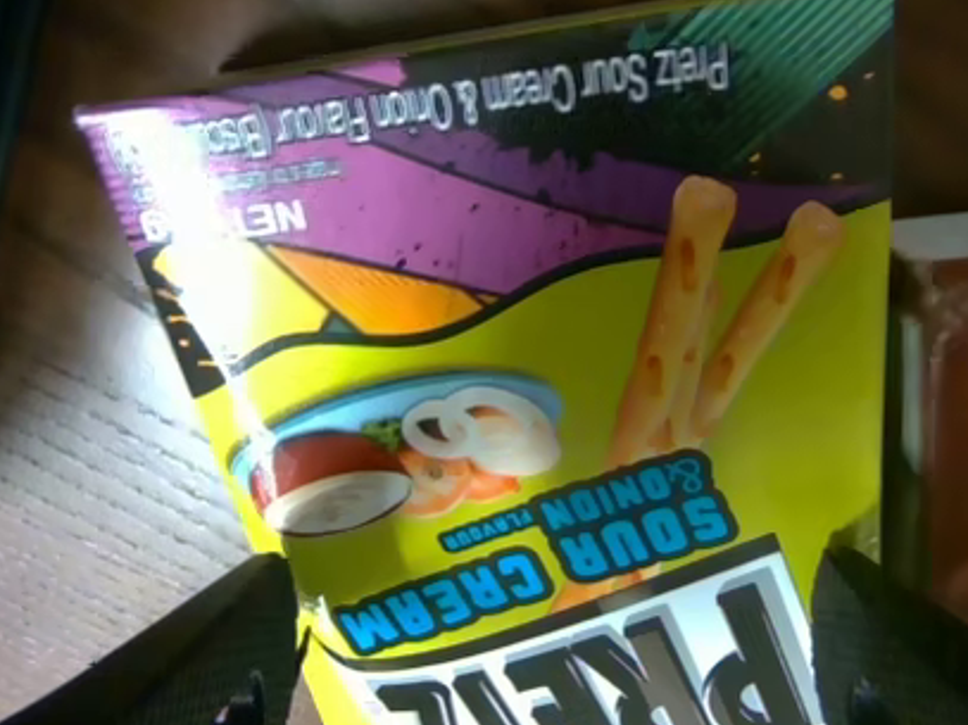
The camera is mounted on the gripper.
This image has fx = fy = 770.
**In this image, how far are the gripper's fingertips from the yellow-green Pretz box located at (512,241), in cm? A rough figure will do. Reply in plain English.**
The straight-line distance between the gripper tips and the yellow-green Pretz box located at (512,241) is 5 centimetres.

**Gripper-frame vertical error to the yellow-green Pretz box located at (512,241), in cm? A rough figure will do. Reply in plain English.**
The gripper's vertical error to the yellow-green Pretz box located at (512,241), expressed in its own frame, is 5 centimetres up.

